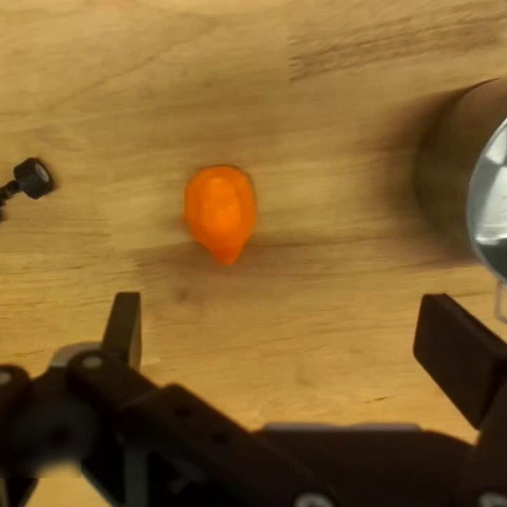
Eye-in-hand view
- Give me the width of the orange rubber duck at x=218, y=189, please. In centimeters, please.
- Around 3.6 cm
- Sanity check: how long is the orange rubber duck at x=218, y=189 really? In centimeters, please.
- Around 5.1 cm
